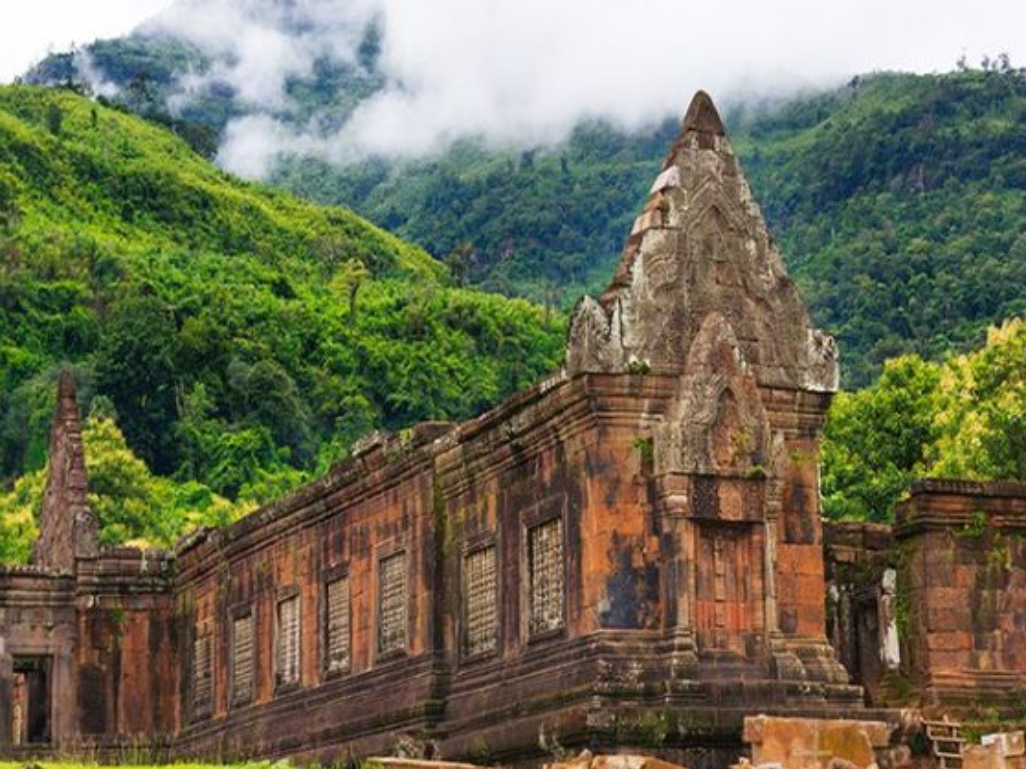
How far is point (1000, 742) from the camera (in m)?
22.328
